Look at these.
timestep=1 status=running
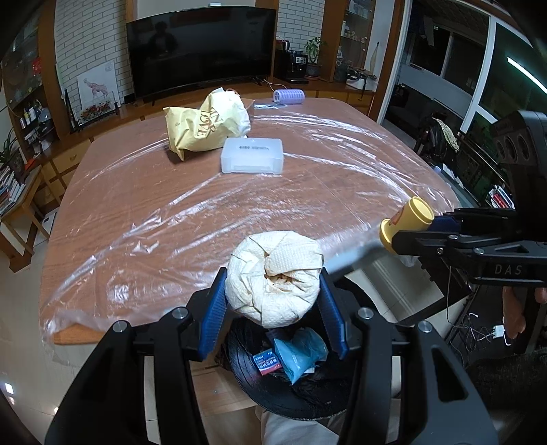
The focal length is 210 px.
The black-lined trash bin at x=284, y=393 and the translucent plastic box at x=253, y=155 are 15.2 in apart.
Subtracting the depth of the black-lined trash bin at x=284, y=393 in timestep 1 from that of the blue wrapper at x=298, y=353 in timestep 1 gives 2.4 in.
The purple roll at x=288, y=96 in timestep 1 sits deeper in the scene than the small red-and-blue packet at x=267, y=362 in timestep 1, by 3.7 in.
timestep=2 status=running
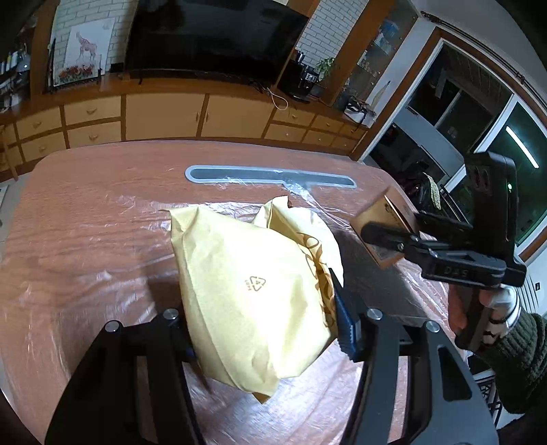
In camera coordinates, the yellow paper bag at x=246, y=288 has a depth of 2.7 in.
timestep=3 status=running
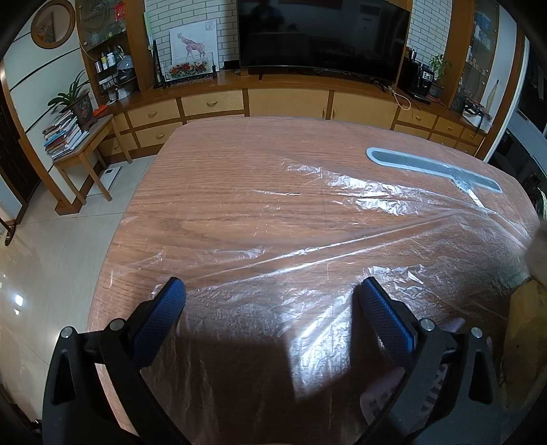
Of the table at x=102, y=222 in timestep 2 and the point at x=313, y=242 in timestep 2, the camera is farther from the table at x=102, y=222 in timestep 2.
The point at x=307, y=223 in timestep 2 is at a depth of 5.0 in.
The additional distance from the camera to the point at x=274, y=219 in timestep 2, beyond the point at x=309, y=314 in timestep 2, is 2.3 in.
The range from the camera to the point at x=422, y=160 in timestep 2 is 105.9 in.
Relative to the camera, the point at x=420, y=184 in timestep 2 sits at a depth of 56.3 in.
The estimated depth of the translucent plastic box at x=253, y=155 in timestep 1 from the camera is 9.9 in.
